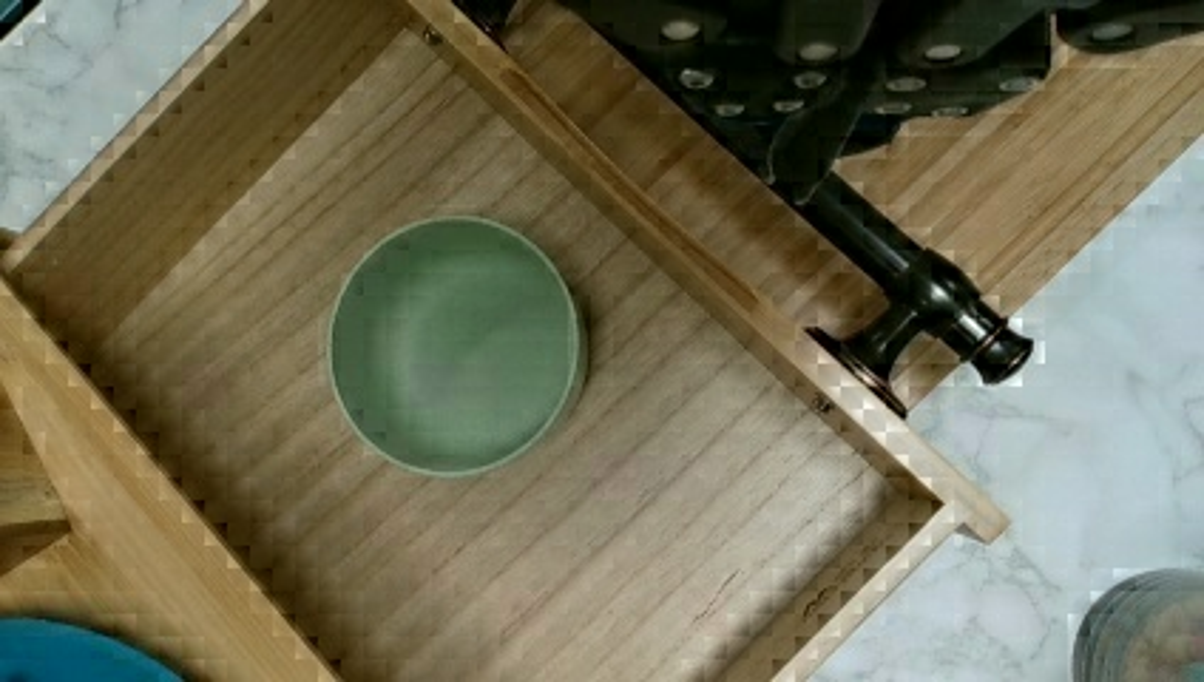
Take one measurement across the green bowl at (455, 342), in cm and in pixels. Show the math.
Actual span ≈ 11.2 cm
Edge pixels: (364, 257), (541, 433)
Apparent span = √((541 - 364)² + (433 - 257)²) = 250 px
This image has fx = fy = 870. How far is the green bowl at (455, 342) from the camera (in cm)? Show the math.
Depth = focal length × actual span / apparent span = 870 × 11.2 / 250 = 39.0 cm
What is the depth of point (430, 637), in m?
0.409
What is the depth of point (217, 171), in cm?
42.4
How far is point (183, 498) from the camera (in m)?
0.344
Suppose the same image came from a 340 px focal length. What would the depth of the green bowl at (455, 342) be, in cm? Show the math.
Depth = focal length × actual span / apparent span = 340 × 11.2 / 250 = 15.2 cm
